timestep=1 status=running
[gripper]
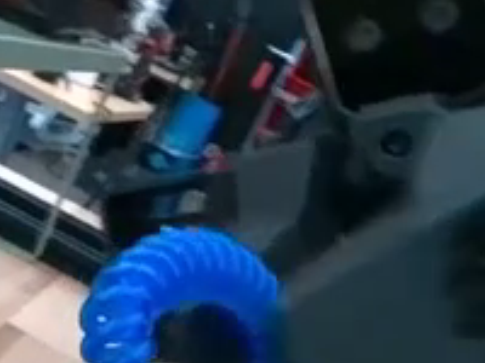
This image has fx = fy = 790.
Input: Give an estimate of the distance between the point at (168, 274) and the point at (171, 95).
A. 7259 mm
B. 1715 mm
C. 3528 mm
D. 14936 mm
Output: C
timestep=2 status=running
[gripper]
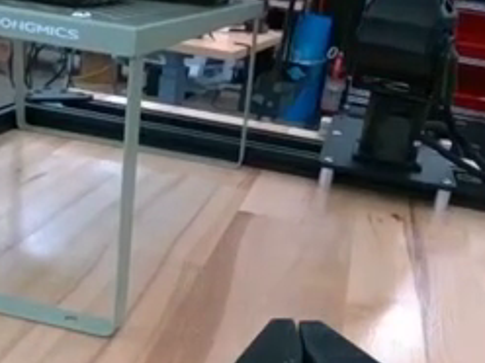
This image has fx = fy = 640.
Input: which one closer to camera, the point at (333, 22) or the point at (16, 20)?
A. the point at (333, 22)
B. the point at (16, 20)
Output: B
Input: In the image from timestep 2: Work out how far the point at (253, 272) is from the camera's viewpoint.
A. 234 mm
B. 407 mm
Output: B
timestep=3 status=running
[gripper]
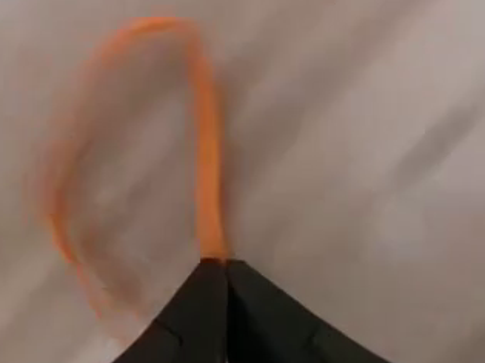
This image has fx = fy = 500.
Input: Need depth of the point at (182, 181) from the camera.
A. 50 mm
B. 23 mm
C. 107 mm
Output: C
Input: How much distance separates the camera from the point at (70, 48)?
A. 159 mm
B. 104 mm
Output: B
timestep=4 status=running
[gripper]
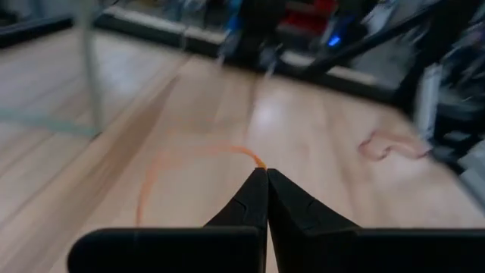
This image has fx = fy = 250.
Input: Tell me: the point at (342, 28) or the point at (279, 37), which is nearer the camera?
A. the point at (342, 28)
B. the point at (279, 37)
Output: B
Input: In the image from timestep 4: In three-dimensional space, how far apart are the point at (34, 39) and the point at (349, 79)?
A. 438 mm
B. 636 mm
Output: B
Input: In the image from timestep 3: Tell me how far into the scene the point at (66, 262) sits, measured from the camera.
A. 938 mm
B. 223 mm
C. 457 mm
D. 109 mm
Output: D
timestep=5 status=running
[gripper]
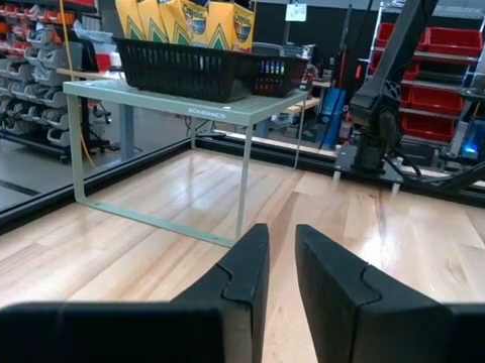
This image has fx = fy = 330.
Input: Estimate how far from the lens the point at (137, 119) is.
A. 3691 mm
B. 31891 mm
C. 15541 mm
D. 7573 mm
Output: A
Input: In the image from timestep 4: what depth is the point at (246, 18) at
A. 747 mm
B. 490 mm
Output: B
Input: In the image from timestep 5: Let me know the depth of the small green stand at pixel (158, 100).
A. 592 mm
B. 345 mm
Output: B
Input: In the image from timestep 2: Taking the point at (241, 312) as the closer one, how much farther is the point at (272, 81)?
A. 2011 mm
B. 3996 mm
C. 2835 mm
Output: C
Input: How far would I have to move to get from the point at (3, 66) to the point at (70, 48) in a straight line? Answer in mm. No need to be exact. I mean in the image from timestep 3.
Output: 16 mm
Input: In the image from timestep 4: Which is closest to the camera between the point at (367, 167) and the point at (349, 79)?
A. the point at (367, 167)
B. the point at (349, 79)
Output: A
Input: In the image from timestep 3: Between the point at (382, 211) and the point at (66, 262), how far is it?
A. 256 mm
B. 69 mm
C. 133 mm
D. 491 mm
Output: B
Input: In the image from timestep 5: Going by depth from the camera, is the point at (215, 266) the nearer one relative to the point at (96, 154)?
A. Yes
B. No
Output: A
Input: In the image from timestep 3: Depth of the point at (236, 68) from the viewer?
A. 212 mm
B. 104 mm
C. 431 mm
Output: B
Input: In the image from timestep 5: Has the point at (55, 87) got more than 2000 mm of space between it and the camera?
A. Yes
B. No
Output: A
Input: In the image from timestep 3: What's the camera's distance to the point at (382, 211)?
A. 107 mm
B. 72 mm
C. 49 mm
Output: A
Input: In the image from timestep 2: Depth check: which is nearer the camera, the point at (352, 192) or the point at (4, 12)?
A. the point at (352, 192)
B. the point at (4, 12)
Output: B
